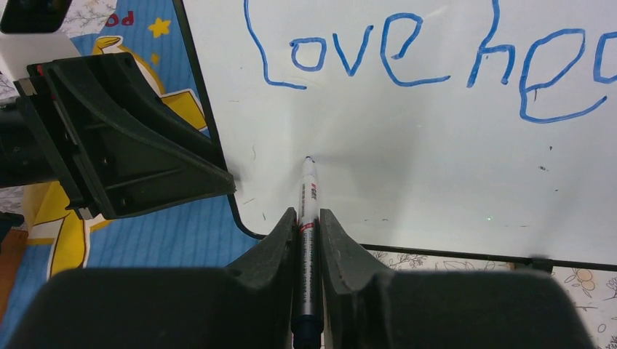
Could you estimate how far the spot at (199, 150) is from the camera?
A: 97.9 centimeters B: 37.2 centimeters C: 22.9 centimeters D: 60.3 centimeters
C
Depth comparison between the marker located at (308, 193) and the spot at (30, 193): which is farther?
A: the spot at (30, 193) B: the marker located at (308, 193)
A
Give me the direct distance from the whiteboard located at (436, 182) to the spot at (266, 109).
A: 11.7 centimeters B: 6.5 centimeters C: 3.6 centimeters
A
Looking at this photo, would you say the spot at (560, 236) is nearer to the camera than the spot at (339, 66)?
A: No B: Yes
A
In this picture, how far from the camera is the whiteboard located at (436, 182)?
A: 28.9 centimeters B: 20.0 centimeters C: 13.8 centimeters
B
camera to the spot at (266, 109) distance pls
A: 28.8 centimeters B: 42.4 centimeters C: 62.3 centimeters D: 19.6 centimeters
D
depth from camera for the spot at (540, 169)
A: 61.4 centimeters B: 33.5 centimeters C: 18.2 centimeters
C
